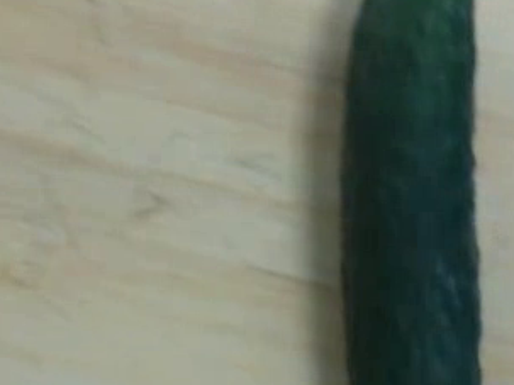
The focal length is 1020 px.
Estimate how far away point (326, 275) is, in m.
0.312
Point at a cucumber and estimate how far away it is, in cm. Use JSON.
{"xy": [413, 318], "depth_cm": 27.5}
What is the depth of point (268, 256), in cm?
31.3
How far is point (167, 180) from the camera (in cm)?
31.8
